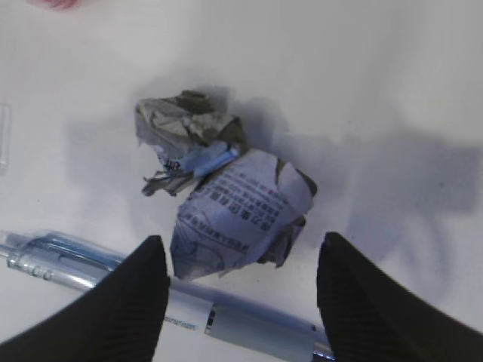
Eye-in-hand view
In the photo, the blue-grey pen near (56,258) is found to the left of the gripper.
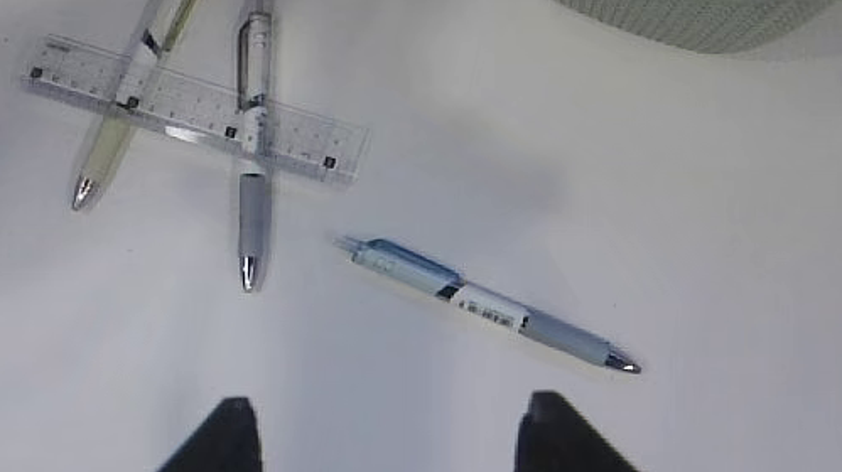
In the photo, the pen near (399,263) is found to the right of the gripper.
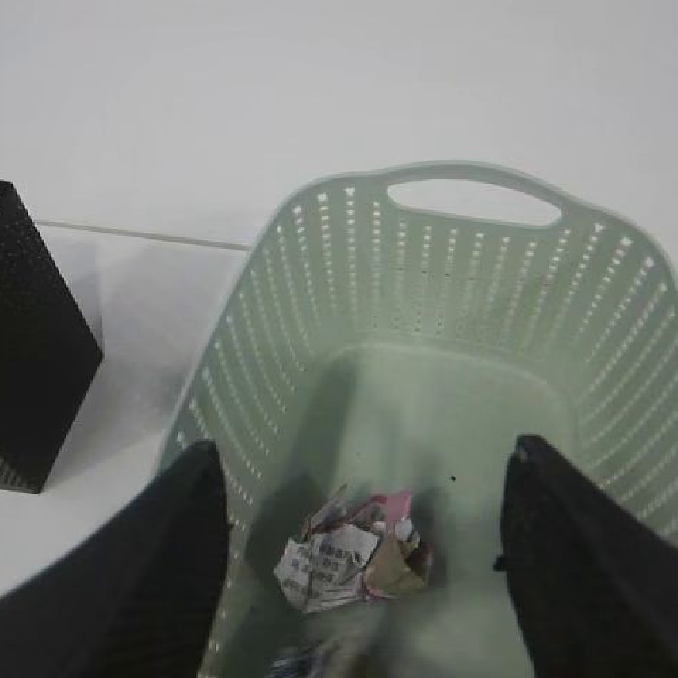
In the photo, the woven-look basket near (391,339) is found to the right of the gripper.
